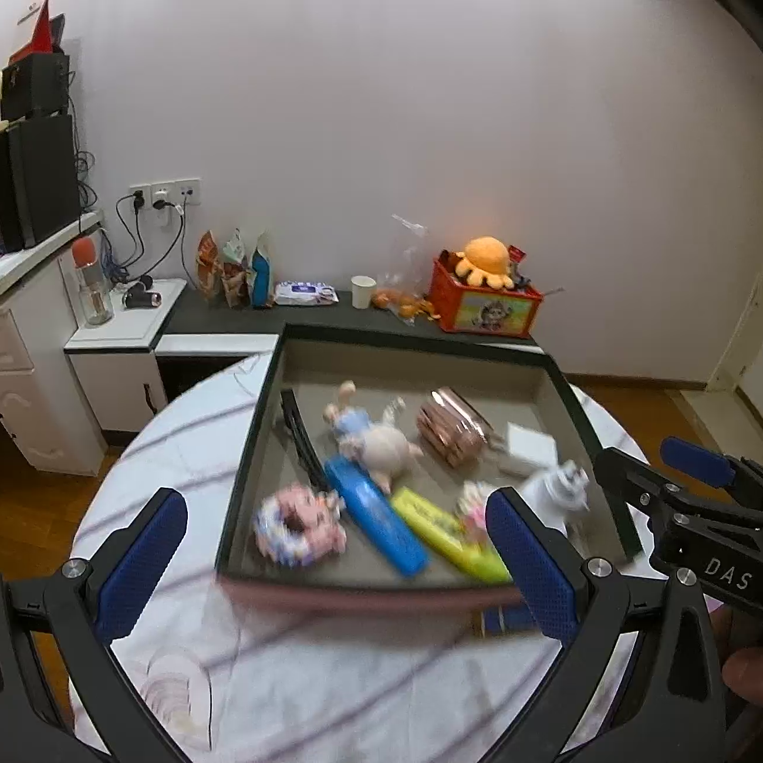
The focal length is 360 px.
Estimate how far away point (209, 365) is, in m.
0.95
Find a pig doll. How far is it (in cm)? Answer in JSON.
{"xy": [377, 443], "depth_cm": 25.6}
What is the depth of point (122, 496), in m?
0.24
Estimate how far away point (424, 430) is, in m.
0.30
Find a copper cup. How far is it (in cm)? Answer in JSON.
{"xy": [451, 425], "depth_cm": 27.2}
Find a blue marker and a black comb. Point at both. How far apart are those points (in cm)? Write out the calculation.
Blue marker: pixel (377, 519), depth ≈ 23.3 cm
Black comb: pixel (301, 437), depth ≈ 28.0 cm
Difference in the image plane ≈ 7.5 cm
Depth difference = 28.0 - 23.3 = 4.7 cm
Distance = sqrt(difference in the image plane^2 + depth difference^2) = sqrt(7.5^2 + 4.7^2) = 8.9 cm
